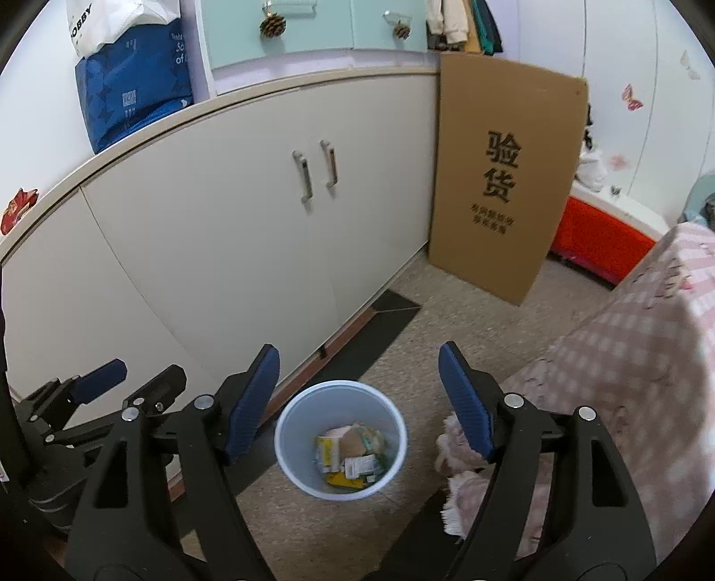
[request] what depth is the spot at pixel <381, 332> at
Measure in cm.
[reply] around 90.8 centimetres
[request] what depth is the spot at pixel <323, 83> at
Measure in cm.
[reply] around 41.2 centimetres
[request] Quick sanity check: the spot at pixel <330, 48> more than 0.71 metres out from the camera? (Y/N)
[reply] N
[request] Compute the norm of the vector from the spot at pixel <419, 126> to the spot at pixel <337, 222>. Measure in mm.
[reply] around 391 millimetres
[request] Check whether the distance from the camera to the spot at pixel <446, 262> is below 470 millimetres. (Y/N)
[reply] N
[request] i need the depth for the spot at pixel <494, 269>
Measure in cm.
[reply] around 91.8 centimetres
